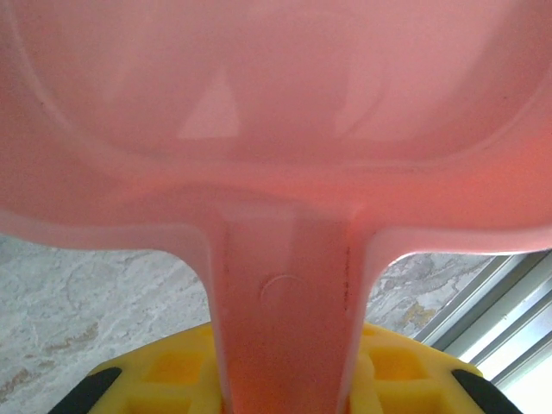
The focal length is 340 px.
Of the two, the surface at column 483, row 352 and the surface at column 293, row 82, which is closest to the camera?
the surface at column 293, row 82
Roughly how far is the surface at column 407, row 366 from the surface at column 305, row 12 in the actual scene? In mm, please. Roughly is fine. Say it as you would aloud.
seventy-eight millimetres
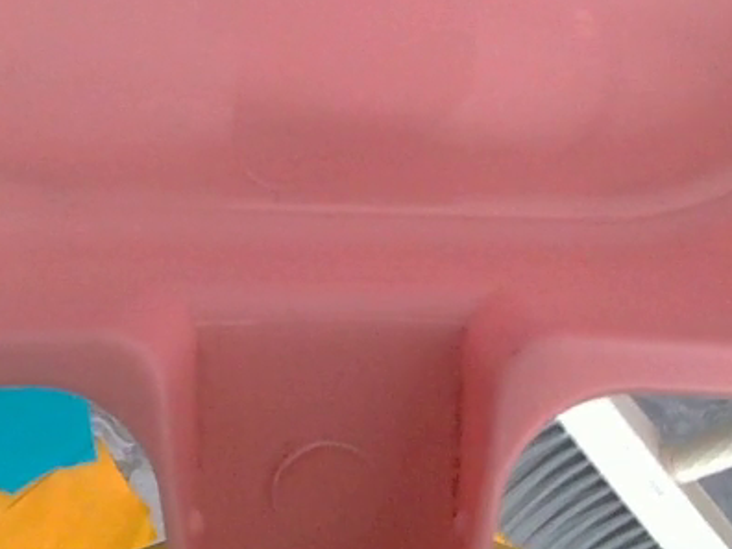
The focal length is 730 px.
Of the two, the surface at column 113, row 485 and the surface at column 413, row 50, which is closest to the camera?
the surface at column 413, row 50
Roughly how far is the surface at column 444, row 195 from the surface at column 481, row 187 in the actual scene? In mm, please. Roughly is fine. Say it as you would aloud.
four millimetres
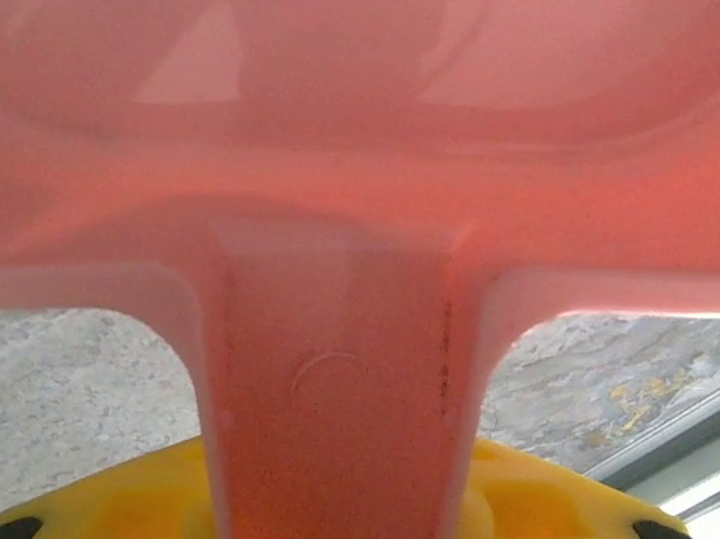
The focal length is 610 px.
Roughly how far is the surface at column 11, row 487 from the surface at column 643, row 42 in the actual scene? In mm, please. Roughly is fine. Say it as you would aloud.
two hundred eight millimetres
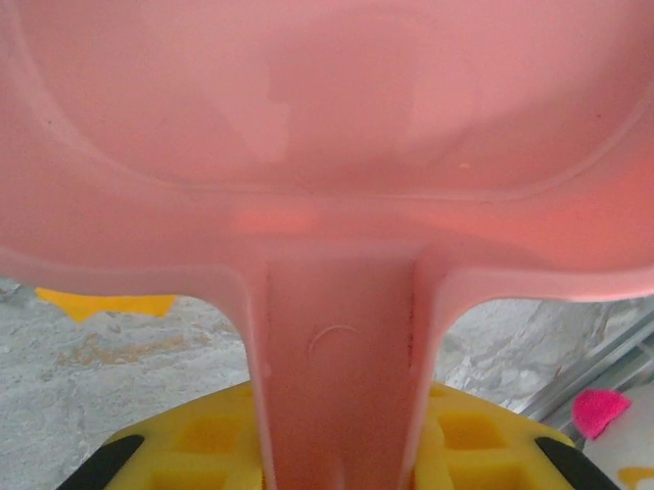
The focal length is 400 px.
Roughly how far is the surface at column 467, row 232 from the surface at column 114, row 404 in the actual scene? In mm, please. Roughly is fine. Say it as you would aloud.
two hundred fifty-seven millimetres
